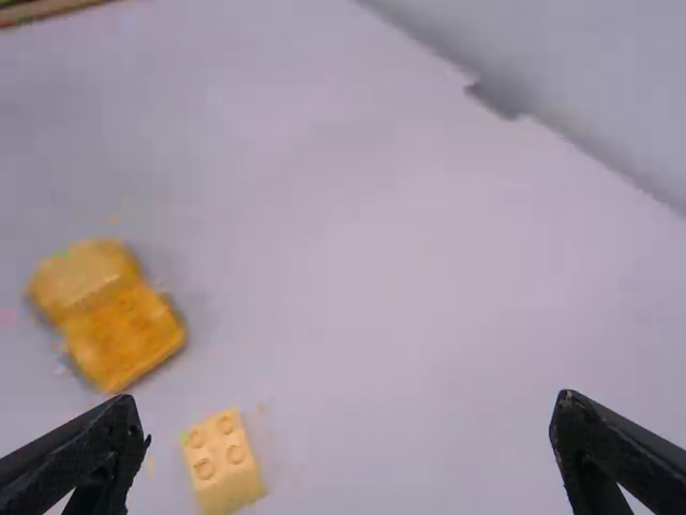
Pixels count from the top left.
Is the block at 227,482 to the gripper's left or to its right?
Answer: Left.
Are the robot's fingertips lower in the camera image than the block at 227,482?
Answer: No.
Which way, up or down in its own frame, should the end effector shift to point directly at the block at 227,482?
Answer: Down.
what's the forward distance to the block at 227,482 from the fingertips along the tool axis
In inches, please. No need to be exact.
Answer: About 3 inches.
